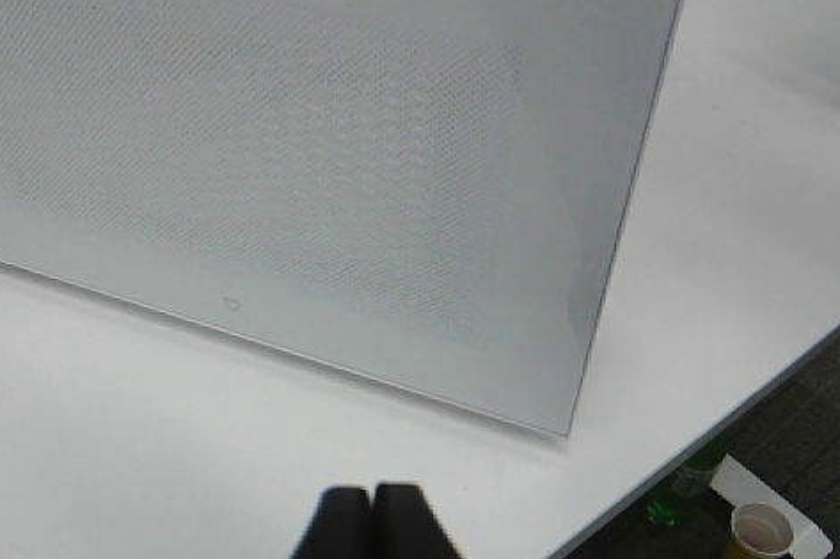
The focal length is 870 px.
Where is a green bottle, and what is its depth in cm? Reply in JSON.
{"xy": [673, 501], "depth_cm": 119.8}
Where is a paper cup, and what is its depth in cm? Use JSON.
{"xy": [759, 540], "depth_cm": 115.4}
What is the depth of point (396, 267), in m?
0.358
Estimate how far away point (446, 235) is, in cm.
33.2
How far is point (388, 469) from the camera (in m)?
0.416
